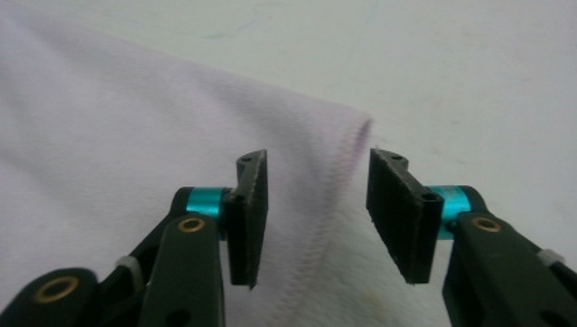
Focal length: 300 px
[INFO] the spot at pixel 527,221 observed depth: 5 in
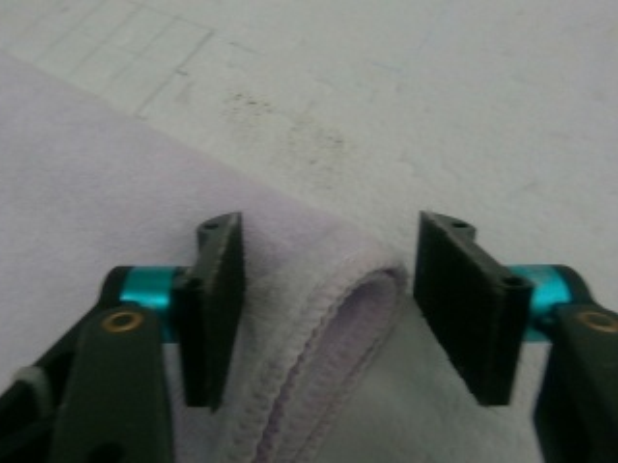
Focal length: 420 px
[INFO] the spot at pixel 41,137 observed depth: 5 in
